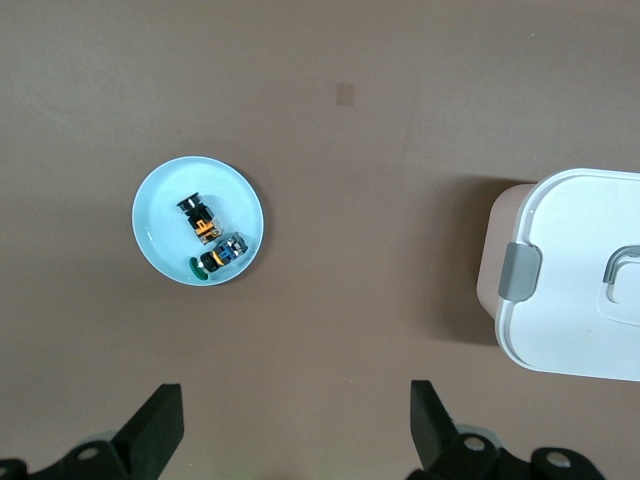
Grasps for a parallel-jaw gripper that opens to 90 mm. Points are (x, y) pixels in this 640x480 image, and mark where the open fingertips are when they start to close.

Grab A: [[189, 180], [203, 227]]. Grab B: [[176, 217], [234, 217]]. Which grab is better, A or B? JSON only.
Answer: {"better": "B", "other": "finger_hits_object"}

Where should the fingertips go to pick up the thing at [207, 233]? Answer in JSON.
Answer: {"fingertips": [[181, 229], [227, 205]]}

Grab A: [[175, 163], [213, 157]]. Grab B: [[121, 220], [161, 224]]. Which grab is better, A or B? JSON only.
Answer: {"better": "B", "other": "too_narrow"}

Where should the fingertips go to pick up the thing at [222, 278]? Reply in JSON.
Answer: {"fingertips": [[134, 244], [157, 238]]}

